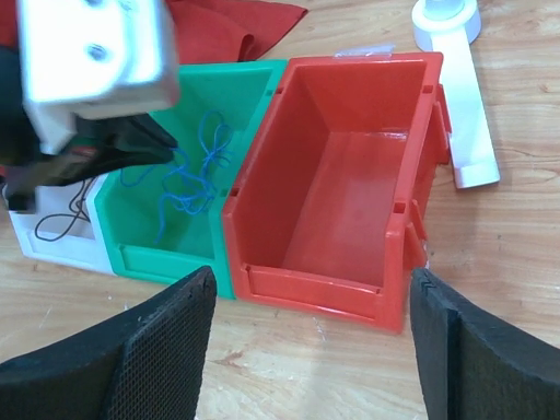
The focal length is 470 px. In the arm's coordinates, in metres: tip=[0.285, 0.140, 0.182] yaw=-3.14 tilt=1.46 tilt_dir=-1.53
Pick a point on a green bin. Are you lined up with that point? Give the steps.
Green bin: at (229, 89)
Where the gripper would land if lowered vertically: (416, 398)
Gap right in the image ≈ -0.125 m
Gap up in the image ≈ 0.247 m
Image right, in the arm's axes = (cos(yaw), sin(yaw)) = (cos(-3.14), sin(-3.14)) = (-1.000, -0.002)
Image up, in the arm's axes = (-sin(yaw), cos(yaw)) = (0.002, -1.000)
Move = gap right × image right + gap up × image up = -0.125 × (-1.000, -0.002) + 0.247 × (0.002, -1.000) = (0.125, -0.247) m
Target = tip + move = (0.285, 0.140) + (0.125, -0.247) = (0.410, -0.107) m
Distance to move = √(0.125² + (-0.247)²) = 0.277 m
Lined up (within 0.02 m)? 0.277 ≥ 0.02, so no
